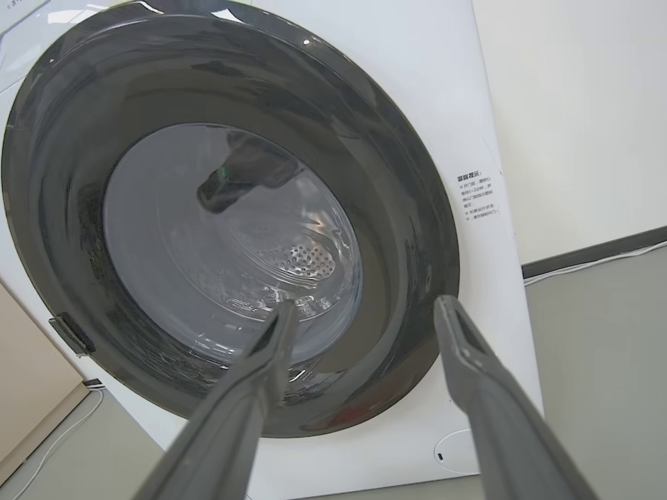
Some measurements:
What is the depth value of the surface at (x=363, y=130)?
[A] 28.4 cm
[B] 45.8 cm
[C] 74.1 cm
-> [A] 28.4 cm
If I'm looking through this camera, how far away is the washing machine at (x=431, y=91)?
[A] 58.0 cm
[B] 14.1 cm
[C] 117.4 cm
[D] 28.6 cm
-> [D] 28.6 cm
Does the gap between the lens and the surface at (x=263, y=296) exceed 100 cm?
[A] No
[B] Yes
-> [A] No
